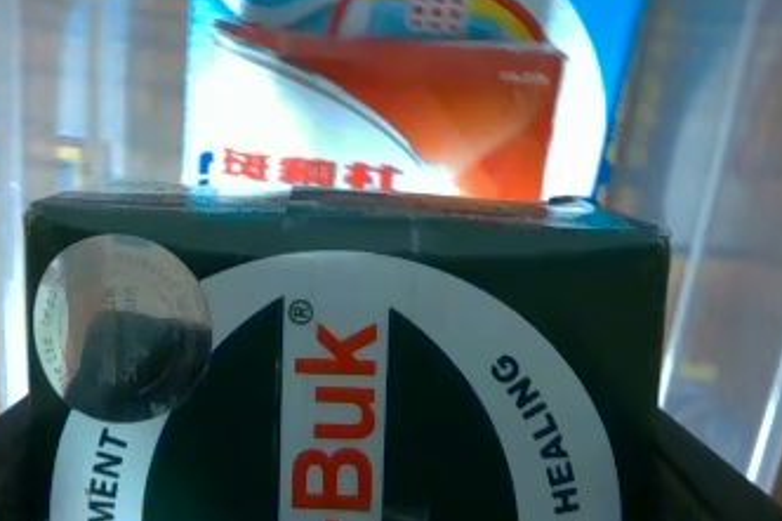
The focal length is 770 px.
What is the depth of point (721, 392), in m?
0.237
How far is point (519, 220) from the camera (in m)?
0.073
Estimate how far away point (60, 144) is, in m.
0.221
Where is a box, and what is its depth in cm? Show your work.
Position in the image: (349, 368)
Opposite edges: (32, 393), (654, 390)
Size in the image = √((654 − 32)² + (393 − 390)²) = 622 px
Actual size ≈ 6.0 cm
Distance = focal length × actual size ÷ size in the image = 770 × 6.0 ÷ 622 = 7.4 cm
